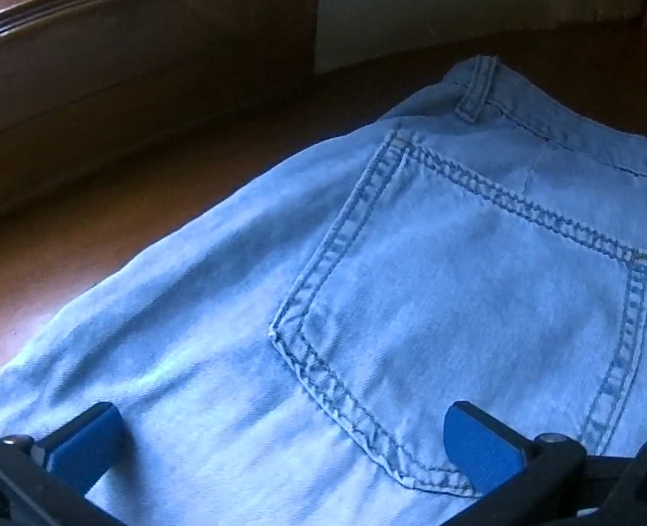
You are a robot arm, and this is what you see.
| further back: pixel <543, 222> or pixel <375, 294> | pixel <543, 222> |
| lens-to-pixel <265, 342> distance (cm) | 16 |
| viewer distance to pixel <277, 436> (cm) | 15 |
